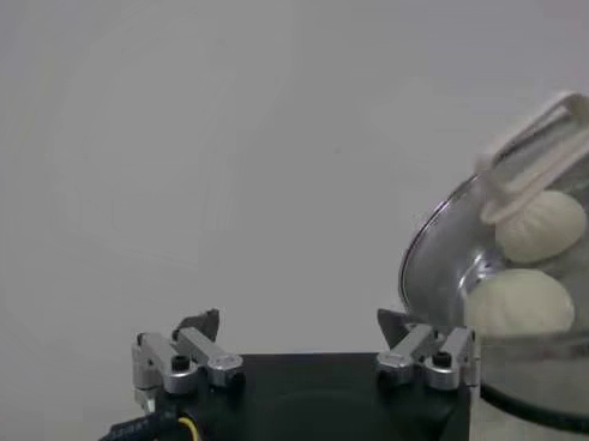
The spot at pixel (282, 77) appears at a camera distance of 55.9 cm.
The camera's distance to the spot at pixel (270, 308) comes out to 61.9 cm.
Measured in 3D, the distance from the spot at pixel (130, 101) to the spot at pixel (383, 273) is 45.5 cm.
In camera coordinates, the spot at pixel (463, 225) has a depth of 40.8 cm.
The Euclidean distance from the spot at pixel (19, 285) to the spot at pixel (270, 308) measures 39.2 cm.
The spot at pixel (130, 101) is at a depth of 55.0 cm.
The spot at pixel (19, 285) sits 59.0 cm from the camera.
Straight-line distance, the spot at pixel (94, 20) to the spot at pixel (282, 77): 26.9 cm.
